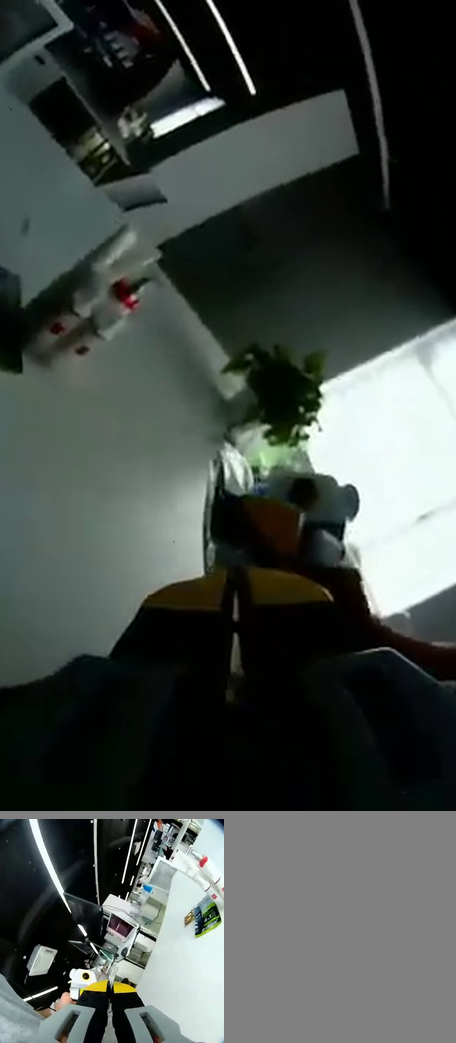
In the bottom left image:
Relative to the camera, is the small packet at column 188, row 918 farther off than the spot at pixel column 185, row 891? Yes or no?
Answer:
no
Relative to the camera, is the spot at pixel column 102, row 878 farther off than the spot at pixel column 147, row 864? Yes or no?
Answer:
no
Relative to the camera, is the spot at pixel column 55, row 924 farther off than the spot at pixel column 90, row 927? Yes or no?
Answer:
yes
